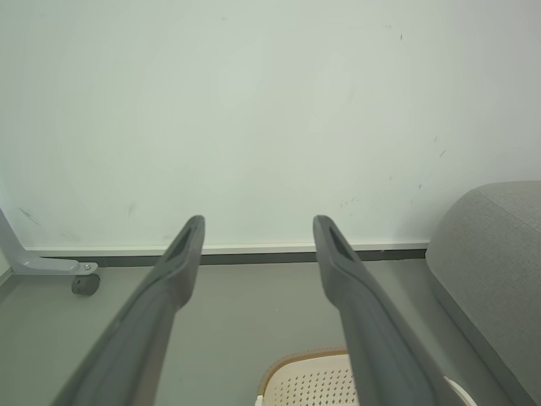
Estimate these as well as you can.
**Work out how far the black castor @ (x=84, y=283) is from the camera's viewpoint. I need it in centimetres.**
Approx. 63cm.

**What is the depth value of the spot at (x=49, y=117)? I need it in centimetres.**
Approx. 56cm.

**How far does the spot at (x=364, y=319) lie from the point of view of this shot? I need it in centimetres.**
Approx. 9cm.

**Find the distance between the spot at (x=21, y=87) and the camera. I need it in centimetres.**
Approx. 53cm.

